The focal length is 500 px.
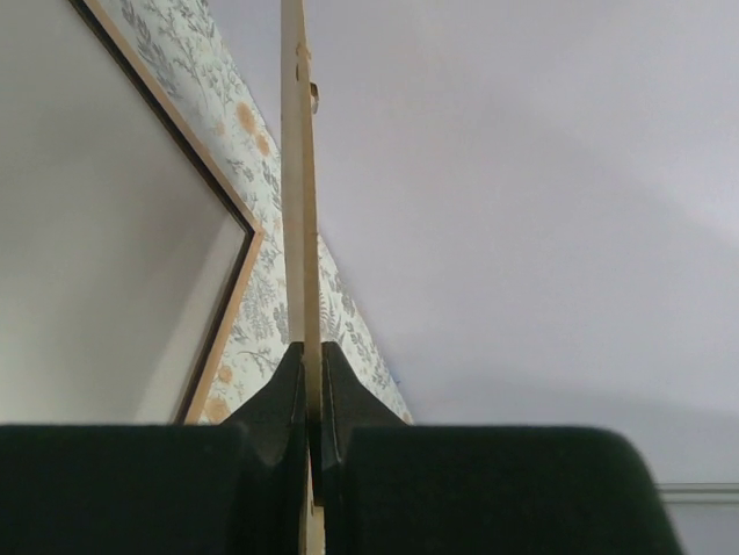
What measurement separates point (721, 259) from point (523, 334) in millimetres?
271

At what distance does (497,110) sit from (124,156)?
0.413 metres

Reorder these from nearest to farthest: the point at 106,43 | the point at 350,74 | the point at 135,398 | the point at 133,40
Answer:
the point at 135,398
the point at 106,43
the point at 133,40
the point at 350,74

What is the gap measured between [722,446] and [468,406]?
0.417 m

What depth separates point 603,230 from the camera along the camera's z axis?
67.1 centimetres

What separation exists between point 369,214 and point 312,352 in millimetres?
604

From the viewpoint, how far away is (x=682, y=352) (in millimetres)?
773

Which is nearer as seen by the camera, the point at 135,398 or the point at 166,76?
the point at 135,398

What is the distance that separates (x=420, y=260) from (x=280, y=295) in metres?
0.239

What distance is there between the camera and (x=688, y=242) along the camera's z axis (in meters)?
0.659

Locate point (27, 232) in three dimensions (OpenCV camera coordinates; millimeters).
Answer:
(-232, -30, 318)

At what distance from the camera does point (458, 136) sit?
0.625m

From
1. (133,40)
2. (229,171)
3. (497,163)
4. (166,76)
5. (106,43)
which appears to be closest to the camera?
(106,43)

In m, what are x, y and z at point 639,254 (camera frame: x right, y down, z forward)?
(0.353, -0.029, 0.684)

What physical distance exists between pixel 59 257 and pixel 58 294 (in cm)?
2.7

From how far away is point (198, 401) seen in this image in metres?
0.416

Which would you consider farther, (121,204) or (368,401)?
(121,204)

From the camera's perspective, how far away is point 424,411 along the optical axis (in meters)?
0.973

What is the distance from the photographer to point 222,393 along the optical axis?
1.544 ft

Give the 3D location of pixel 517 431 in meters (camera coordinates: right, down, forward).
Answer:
(0.010, 0.010, 0.034)

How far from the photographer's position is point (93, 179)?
376mm

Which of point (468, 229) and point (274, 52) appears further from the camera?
point (468, 229)

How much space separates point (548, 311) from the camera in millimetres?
770
